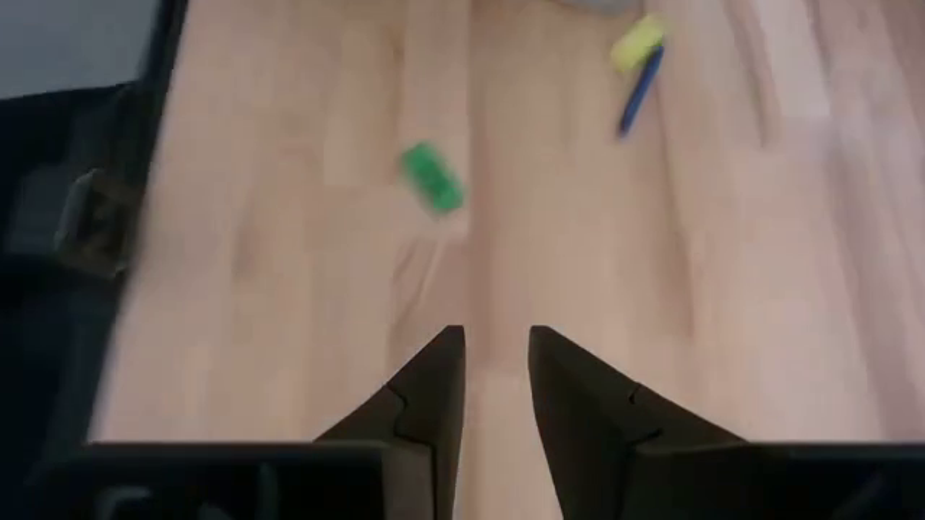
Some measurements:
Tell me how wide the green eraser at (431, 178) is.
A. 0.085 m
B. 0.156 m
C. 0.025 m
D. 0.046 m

C

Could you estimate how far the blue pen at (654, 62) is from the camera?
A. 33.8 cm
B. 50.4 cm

A

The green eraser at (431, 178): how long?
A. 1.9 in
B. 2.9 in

A

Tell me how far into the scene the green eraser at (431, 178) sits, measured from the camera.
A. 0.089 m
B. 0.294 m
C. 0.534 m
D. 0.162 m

B

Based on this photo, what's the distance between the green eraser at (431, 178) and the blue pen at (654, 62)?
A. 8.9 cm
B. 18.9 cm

B

